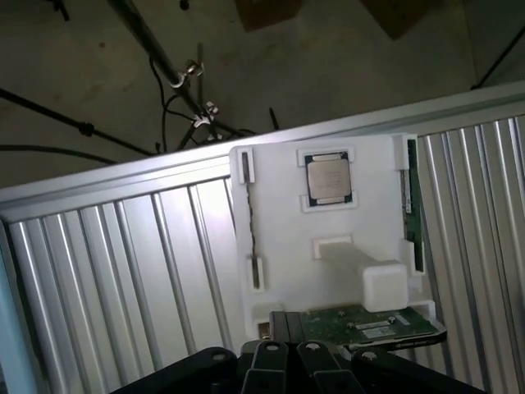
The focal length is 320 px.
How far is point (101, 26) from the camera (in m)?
1.161
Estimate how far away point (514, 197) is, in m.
0.360
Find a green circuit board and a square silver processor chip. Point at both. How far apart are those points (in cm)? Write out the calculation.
Green circuit board: at (369, 324), depth ≈ 29.5 cm
Square silver processor chip: at (329, 176), depth ≈ 32.7 cm
Offset in the image plane ≈ 14.1 cm
Depth offset = 32.7 - 29.5 = 3.2 cm
Straight-line distance = √(offset in the image plane² + depth offset²) = √(14.1² + 3.2²) = 14.5 cm
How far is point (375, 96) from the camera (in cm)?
119.5
